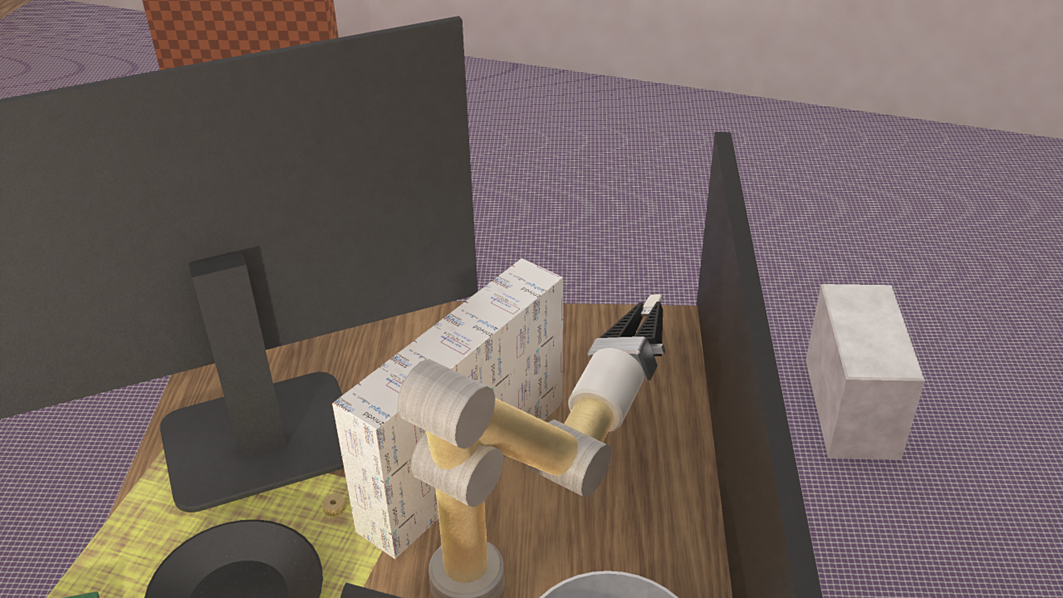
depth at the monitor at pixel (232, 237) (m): 1.11
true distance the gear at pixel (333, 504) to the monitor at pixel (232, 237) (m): 0.33
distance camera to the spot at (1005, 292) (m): 2.82
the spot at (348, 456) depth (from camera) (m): 1.10
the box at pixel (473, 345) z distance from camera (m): 1.13
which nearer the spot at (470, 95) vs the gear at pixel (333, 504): gear at pixel (333, 504)
